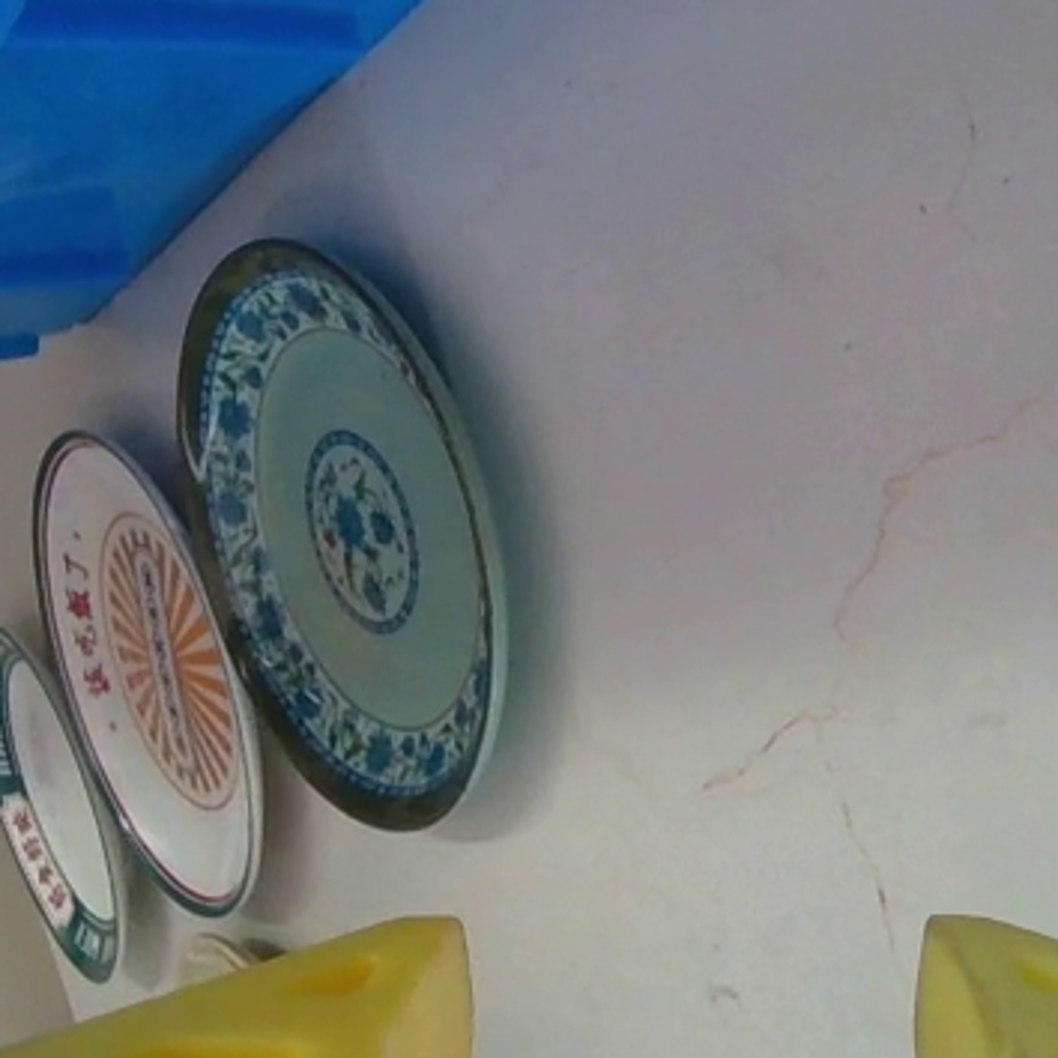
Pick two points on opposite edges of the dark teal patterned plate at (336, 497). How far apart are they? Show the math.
Actual size ≈ 14.7 cm
Edge pixels: (248, 247), (438, 816)
Size in the image = √((438 - 248)² + (816 - 247)²) = 600 px
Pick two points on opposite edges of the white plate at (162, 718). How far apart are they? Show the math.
Actual size ≈ 17.7 cm
Edge pixels: (57, 444), (235, 908)
Size in the image = √((235 - 57)² + (908 - 444)²) = 497 px
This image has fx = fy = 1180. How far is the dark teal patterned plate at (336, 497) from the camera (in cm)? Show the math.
Depth = focal length × actual size / size in the image = 1180 × 14.7 / 600 = 28.9 cm
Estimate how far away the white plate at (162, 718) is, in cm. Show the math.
Depth = focal length × actual size / size in the image = 1180 × 17.7 / 497 = 42.0 cm
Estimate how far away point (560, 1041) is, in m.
0.30
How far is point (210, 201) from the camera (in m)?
0.33
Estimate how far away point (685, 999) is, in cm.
26.0
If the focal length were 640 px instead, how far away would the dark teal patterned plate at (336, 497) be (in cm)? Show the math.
Depth = focal length × actual size / size in the image = 640 × 14.7 / 600 = 15.7 cm
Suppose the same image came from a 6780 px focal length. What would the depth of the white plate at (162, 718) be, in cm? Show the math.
Depth = focal length × actual size / size in the image = 6780 × 17.7 / 497 = 241.5 cm
